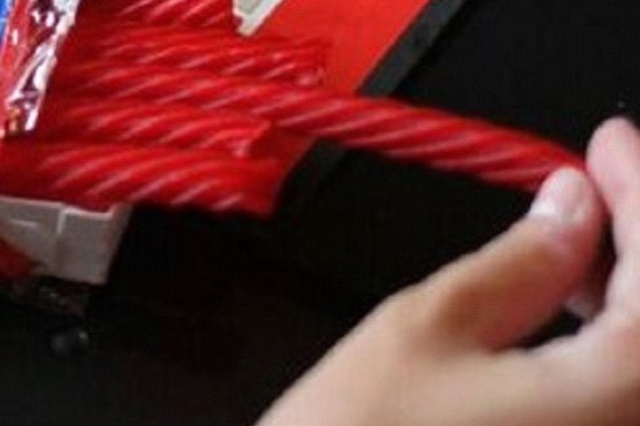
Depth of the red licorice twist at 378,124 from the viewer in cm? Number only. -> 73.2
How far off is the point at 452,228 from the red licorice twist at 378,124 in cm? Number only. -> 3.8
How far are the point at 177,229 and the point at 500,74 from each other in cm? Number only. -> 9.9
Say the depth of the point at 373,259. (Unit: cm) Number only. -> 74.1
